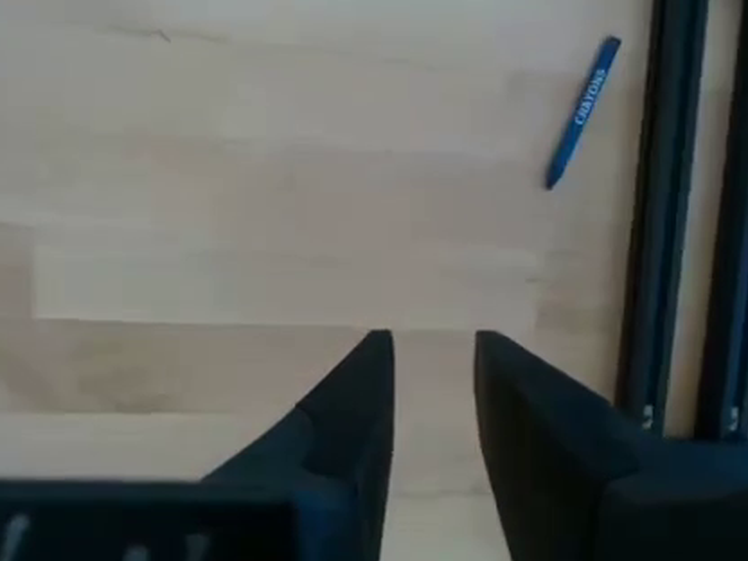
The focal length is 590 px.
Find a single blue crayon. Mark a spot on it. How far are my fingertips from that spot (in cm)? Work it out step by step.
Where the fingertips would meet: at (435, 354), depth ≈ 10.9 cm
Single blue crayon: at (581, 110), depth ≈ 32.6 cm
Ahead = object depth - fingertip depth = 32.6 - 10.9 = 21.7 cm
Right of the fingertips ≈ 10.3 cm
Down from the fingertips ≈ -9.8 cm
Total distance = √(ahead² + right² + down²) = √(21.7² + 10.3² + (-9.8)²) = 25.9 cm
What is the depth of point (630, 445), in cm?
6.4
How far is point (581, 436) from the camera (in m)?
0.07
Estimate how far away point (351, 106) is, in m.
0.31
